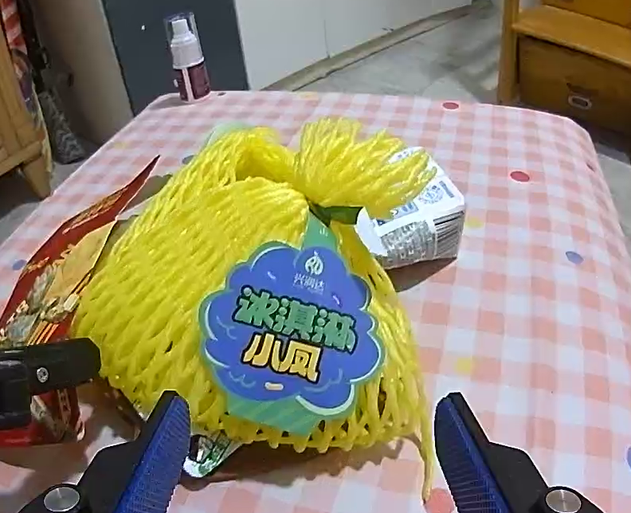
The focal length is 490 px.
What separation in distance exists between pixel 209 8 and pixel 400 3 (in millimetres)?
943

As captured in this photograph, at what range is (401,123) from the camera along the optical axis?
1.336 ft

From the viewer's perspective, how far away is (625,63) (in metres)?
1.00

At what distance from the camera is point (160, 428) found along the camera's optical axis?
0.319 ft

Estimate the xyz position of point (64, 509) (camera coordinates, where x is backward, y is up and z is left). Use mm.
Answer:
(-67, -42, 42)

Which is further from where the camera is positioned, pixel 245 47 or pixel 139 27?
pixel 245 47

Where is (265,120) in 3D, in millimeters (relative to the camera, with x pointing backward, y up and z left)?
(-433, 123, 45)

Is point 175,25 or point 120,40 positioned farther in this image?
point 120,40

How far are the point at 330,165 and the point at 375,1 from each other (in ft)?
5.74

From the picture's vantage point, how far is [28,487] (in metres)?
0.18

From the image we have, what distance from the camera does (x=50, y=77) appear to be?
4.054ft

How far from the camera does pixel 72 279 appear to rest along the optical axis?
0.22 metres

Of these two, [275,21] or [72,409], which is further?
[275,21]

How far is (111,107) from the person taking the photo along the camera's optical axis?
1.18 m

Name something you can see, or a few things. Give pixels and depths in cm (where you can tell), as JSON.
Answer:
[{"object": "white crumpled packet", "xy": [417, 218], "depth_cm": 25.1}, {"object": "net bag", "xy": [257, 282]}, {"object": "spray bottle", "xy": [186, 59], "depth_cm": 46.1}]

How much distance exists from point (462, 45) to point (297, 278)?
1.99 m

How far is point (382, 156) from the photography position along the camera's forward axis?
7.65 inches

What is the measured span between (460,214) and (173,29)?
358 mm
